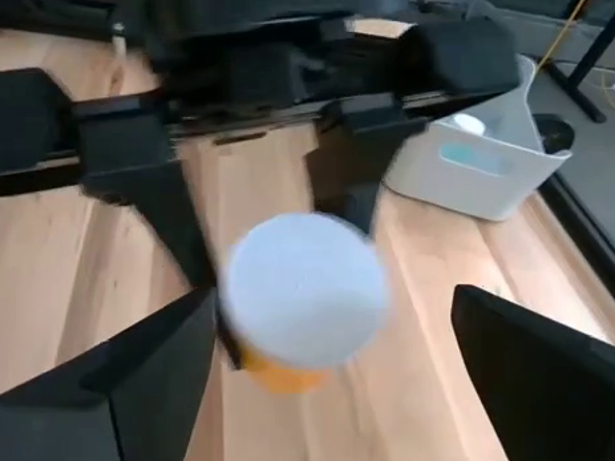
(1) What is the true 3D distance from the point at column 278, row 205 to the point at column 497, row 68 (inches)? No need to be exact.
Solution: They're about 8 in apart.
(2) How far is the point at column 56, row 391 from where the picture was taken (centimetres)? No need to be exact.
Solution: Roughly 6 cm from the viewpoint.
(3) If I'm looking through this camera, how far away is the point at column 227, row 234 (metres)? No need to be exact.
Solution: Maybe 0.31 m.
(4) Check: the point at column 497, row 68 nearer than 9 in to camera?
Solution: yep
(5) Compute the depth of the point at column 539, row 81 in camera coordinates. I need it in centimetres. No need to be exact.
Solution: About 291 cm.
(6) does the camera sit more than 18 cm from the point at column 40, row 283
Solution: yep
